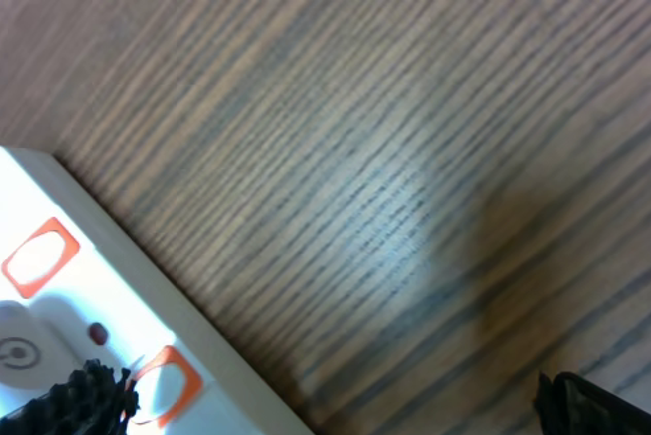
### Looking at the image, does the grey power symbol seen at (16, 351) sit to the right of the end effector?
(a) No
(b) Yes
a

### How much should the hand move up or down, in its own frame, to line up with the grey power symbol seen at (16, 351), in cm?
Up: 0.6 centimetres

### How far must the end effector move forward until its tips are level with the grey power symbol seen at (16, 351), in cm?
0.6 centimetres

